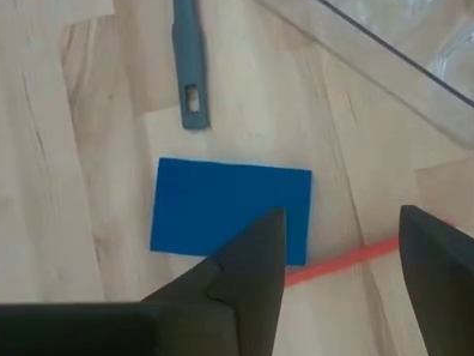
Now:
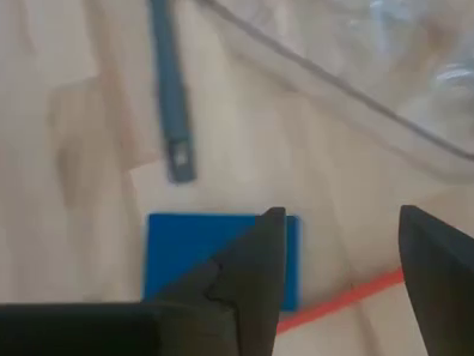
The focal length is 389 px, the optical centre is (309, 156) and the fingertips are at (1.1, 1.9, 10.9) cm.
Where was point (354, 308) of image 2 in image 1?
[362, 267]
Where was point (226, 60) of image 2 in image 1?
[247, 8]
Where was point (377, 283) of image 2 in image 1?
[386, 243]
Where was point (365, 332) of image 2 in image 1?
[370, 293]
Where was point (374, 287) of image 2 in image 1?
[383, 247]
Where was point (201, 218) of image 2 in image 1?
[213, 165]
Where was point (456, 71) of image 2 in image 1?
out of view
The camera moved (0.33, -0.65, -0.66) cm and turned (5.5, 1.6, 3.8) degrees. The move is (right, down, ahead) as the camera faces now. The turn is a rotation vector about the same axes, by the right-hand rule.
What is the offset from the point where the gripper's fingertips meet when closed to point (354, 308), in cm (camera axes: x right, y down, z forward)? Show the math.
Same point in image 1: (362, 267)
Lens distortion: small
With the camera's turn undone = (362, 267) rotated by (-5.5, -1.6, -3.8) degrees = (361, 305)
Shift in x = 361 − 354 = 7 px, too small to triangulate
Estimated depth ≈ 26.7 cm
Right of the camera = (x − centre x) × depth ÷ focal length = (354 − 309) × 26.7 ÷ 389 = 3.1 cm
Down from the camera = (y − centre y) × depth ÷ focal length = (308 − 156) × 26.7 ÷ 389 = 10.4 cm
Offset = (right, down, depth) − fingertips = (3.1, 10.4, 26.7) − (1.1, 1.9, 10.9) = (2.0, 8.5, 15.8) cm
Is that point where the fingertips would close? no
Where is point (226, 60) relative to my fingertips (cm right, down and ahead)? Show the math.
Same point in image 1: (247, 8)
Lens distortion: small, but the parallax is too slight for a reliable depth
Estimated depth ≈ 29.9 cm
Right of the camera = (x − centre x) × depth ÷ focal length = (226 − 309) × 29.9 ÷ 389 = -6.4 cm
Down from the camera = (y − centre y) × depth ÷ focal length = (60 − 156) × 29.9 ÷ 389 = -7.4 cm
Offset = (right, down, depth) − fingertips = (-6.4, -7.4, 29.9) − (1.1, 1.9, 10.9) = (-7.5, -9.3, 19.0) cm
Is that point where the fingertips would close? no
